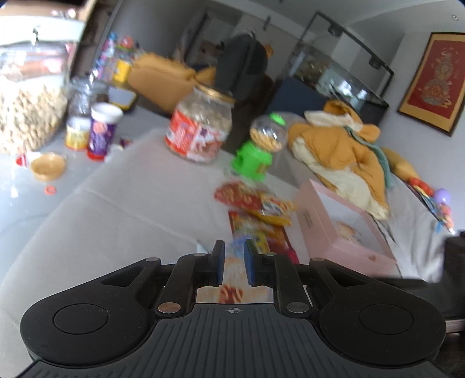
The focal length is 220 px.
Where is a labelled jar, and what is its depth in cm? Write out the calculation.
Position in the image: (200, 128)
Opposite edges: (183, 158), (217, 91)
Apparent span = sqrt((217 - 183)**2 + (158 - 91)**2) = 75 px
True span ~ 14.1 cm
Depth = focal length * true span / apparent span = 220 * 14.1 / 75 = 41.4 cm
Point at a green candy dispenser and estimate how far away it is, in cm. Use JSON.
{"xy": [258, 145], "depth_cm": 46.1}
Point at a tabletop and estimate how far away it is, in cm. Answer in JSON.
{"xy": [96, 209], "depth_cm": 21.3}
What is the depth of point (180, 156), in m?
0.411
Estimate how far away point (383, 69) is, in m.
1.634
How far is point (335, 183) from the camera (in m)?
0.970
